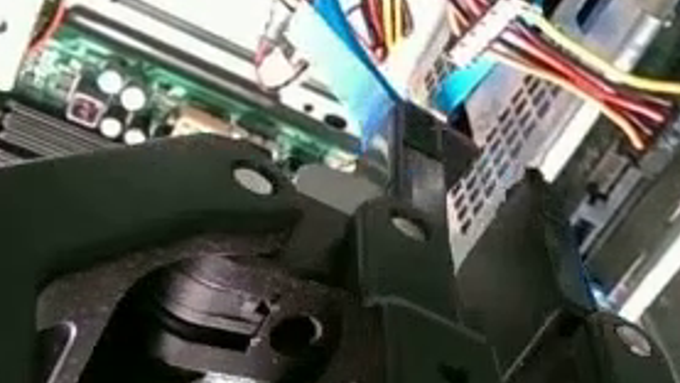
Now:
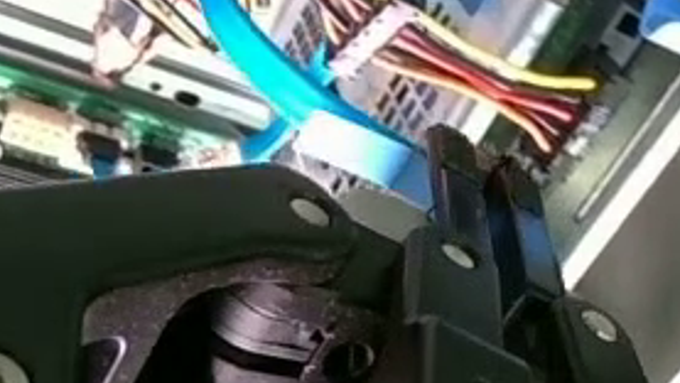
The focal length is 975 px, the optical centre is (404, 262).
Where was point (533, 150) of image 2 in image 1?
[628, 149]
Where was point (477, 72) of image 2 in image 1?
[581, 71]
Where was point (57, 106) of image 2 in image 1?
[221, 116]
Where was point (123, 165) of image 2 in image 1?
hidden
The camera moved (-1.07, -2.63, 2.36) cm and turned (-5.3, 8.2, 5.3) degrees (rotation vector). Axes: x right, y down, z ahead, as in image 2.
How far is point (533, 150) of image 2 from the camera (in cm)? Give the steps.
In image 1: (628, 149)
Lens distortion: small
Corrected for the turn = (628, 149) rotated by (5.3, -8.2, -5.3) degrees = (472, 46)
Disparity in y = 46 − 150 = -104 px
Pixels from centre = 46 − 262 = -216 px
Depth = (focal length × move down − pixels from centre × move ahead) / disparity = (975 × (-2.63) − (-216) × 2.36) / (-104) = (-2564.25 − (-509.76)) / (-104) = -2054.49 / (-104) = 19.8 cm
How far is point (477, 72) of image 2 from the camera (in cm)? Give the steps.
In image 1: (581, 71)
Lens distortion: small
Corrected for the turn = (581, 71) rotated by (5.3, -8.2, -5.3) degrees = (419, -31)
Disparity in y = -31 − 72 = -103 px
Pixels from centre = -31 − 262 = -293 px
Depth = (focal length × move down − pixels from centre × move ahead) / disparity = (975 × (-2.63) − (-293) × 2.36) / (-103) = (-2564.25 − (-691.48)) / (-103) = -1872.77 / (-103) = 18.2 cm
